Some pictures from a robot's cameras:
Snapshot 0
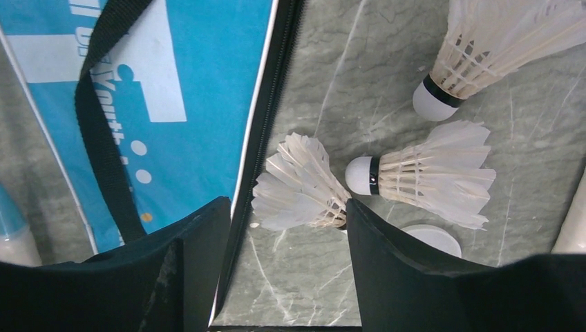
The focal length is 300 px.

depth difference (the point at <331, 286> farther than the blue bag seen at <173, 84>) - 8.9 cm.
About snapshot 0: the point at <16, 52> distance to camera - 18.2 cm.
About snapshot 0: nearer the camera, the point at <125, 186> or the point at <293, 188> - The point at <293, 188>.
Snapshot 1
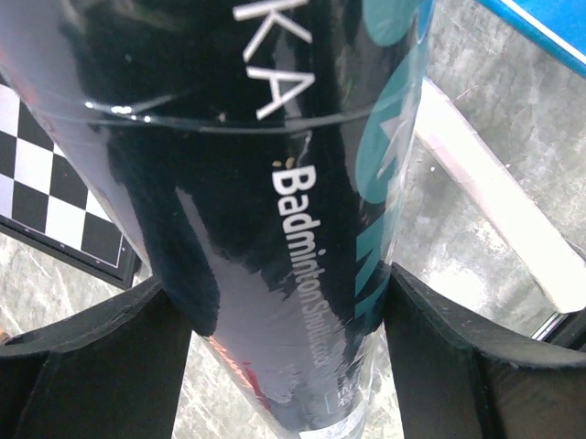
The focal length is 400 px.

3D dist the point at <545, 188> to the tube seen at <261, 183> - 23.0 cm.
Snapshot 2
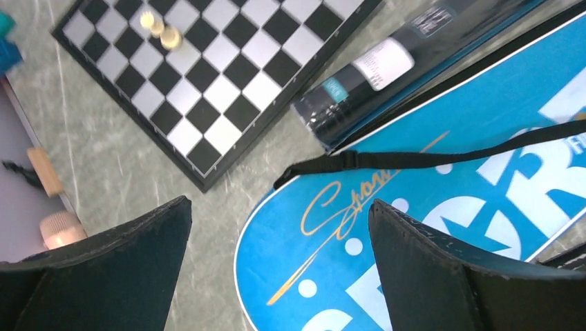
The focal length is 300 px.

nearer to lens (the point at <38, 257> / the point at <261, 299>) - The point at <38, 257>.
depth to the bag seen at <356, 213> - 32.8 cm.
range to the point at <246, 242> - 35.3 cm.
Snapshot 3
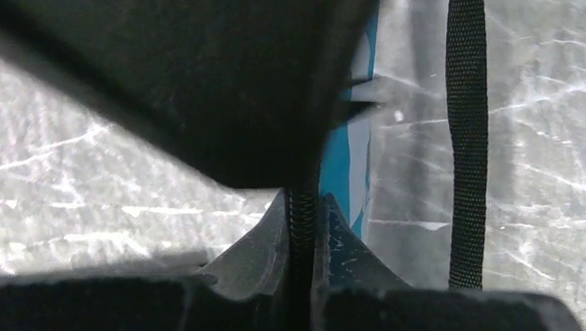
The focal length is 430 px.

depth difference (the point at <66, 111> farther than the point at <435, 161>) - 15.1 cm.
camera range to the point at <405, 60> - 29.3 cm.
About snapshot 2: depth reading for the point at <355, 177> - 32.9 cm.
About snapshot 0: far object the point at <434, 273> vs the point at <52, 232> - The point at <52, 232>.
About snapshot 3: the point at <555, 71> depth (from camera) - 25.5 cm.
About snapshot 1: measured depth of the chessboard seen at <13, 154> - 32.2 cm.
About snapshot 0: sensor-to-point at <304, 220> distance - 18.9 cm.
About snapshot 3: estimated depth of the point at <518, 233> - 29.7 cm.
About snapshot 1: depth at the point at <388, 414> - 30.1 cm.
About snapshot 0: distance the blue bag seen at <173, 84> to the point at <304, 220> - 12.0 cm.
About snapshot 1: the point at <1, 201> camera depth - 33.7 cm.
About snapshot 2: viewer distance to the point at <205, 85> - 36.7 cm.
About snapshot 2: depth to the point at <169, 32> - 36.5 cm.
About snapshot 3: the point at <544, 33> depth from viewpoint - 25.1 cm.
